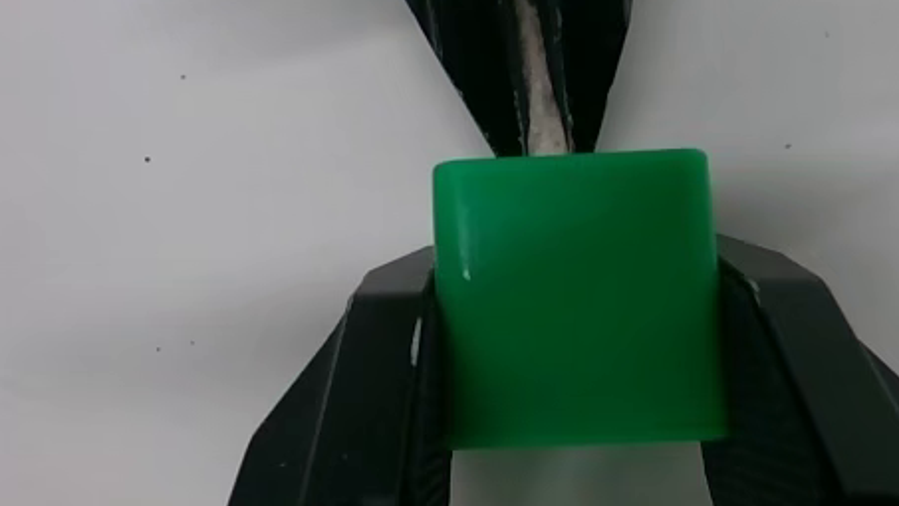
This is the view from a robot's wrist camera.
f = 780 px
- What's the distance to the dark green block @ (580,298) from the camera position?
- 0.077m.
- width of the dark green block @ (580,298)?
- 0.028m.
